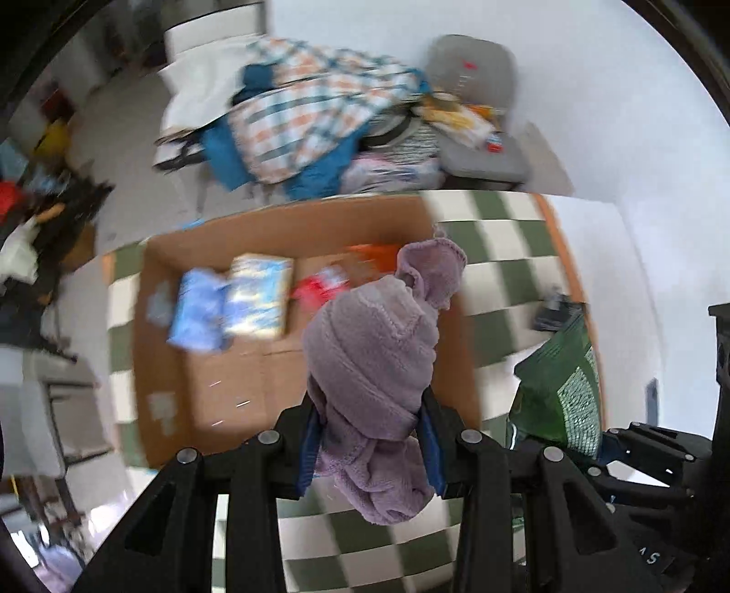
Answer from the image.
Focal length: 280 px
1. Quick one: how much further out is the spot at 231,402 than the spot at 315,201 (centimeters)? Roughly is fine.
4 cm
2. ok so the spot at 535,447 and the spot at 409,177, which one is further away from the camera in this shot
the spot at 409,177
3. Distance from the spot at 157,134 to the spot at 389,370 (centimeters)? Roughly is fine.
236 cm
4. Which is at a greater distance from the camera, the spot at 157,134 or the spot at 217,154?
the spot at 157,134
